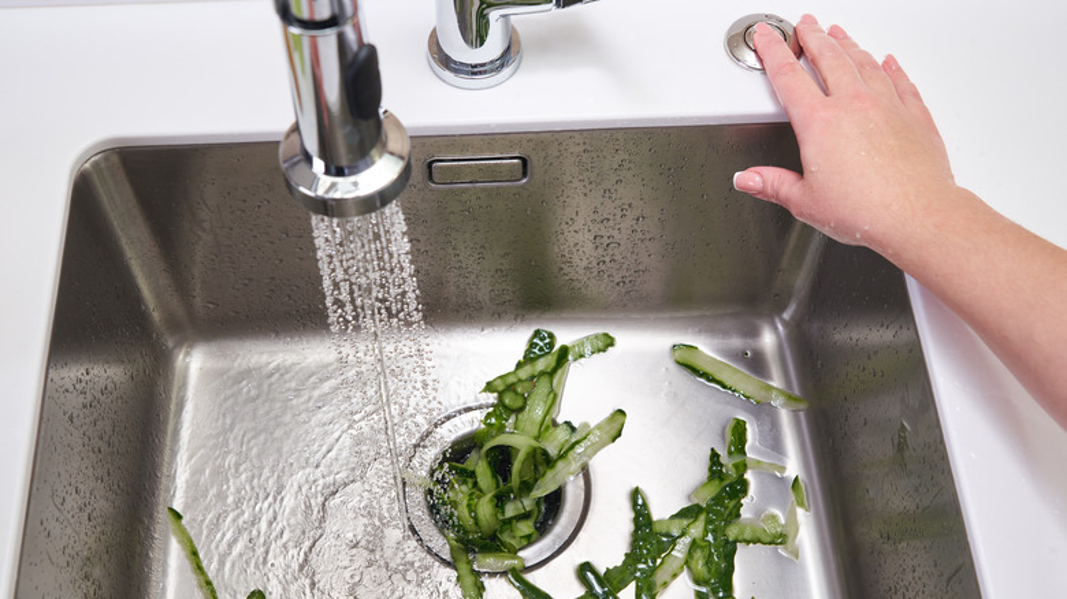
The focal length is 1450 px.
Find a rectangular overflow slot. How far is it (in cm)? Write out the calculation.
Location: (479, 170)
Edges: (430, 171), (528, 168)
Size in pixels = √((528 − 430)² + (171 − 168)²) = 98 px
Real size ≈ 6.0 cm
Depth = focal length × real size ÷ size in pixels = 1450 × 6.0 ÷ 98 = 88.8 cm
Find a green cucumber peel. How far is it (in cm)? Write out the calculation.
Location: (733, 379)
Edges: (672, 352), (803, 409)
Size in pixels = √((803 − 672)² + (409 − 352)²) = 143 px
Real size ≈ 9.5 cm
Depth = focal length × real size ÷ size in pixels = 1450 × 9.5 ÷ 143 = 96.3 cm
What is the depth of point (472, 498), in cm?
91.8
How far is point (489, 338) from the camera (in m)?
0.987
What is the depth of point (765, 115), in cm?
85.5
